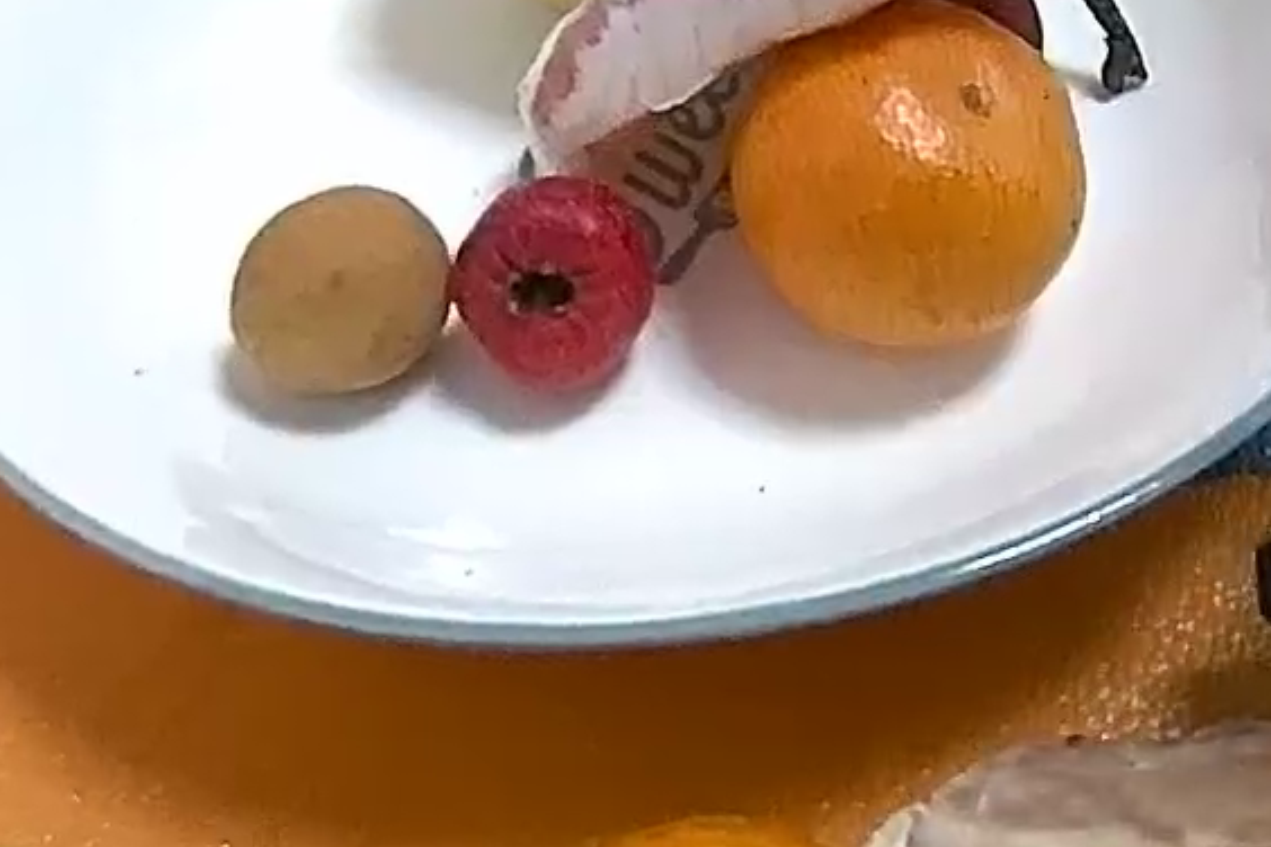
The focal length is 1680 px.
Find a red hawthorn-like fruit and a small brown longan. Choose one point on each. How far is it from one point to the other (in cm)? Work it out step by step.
Red hawthorn-like fruit: at (550, 282), depth ≈ 19.9 cm
Small brown longan: at (341, 293), depth ≈ 19.6 cm
Difference across the image ≈ 2.5 cm
Depth difference = 19.9 − 19.6 = 0.3 cm
Straight-line distance = √(difference across the image² + depth difference²) = √(2.5² + 0.3²) = 2.5 cm
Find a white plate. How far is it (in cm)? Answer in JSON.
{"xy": [21, 384], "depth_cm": 18.3}
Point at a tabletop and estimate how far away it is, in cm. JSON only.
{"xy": [224, 744], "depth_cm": 19.5}
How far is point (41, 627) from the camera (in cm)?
20.5
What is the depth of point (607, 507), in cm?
20.0
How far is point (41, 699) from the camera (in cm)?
19.9
